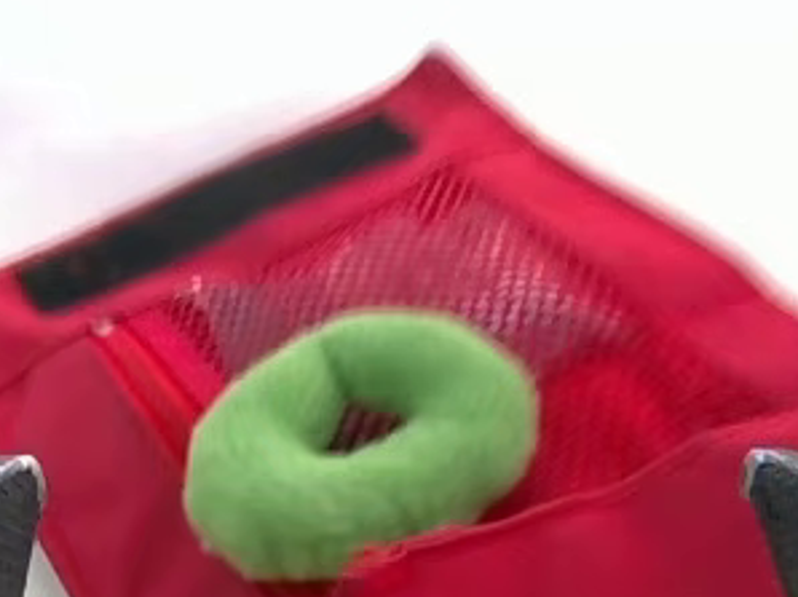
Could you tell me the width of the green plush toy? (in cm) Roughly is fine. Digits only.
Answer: 8
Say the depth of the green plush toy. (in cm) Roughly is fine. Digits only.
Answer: 20
